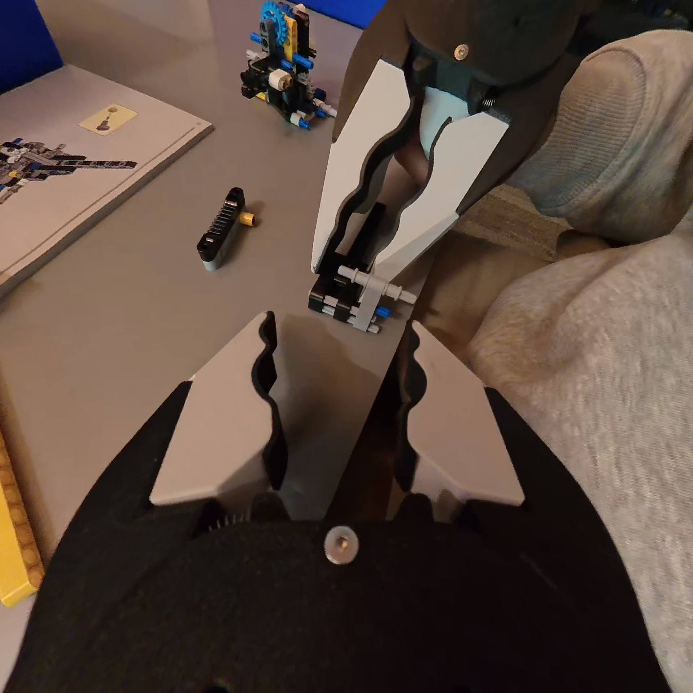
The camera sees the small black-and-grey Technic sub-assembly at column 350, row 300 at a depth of 158mm.
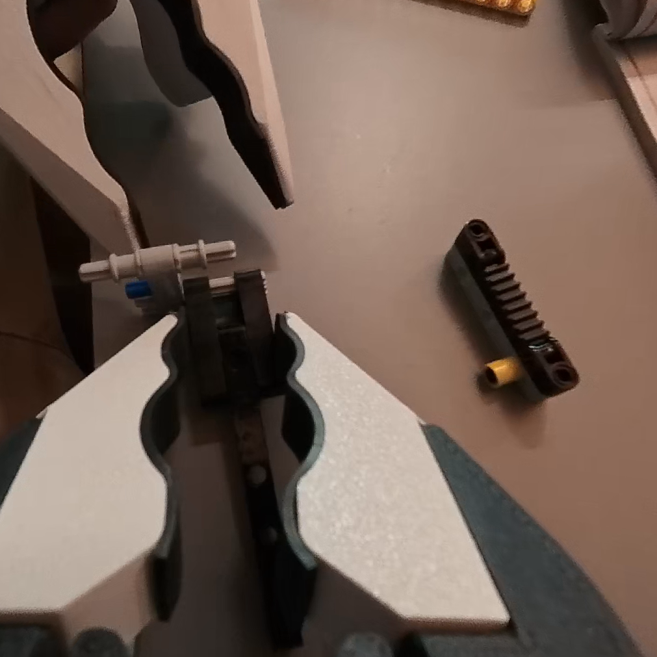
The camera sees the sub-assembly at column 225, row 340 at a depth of 148mm.
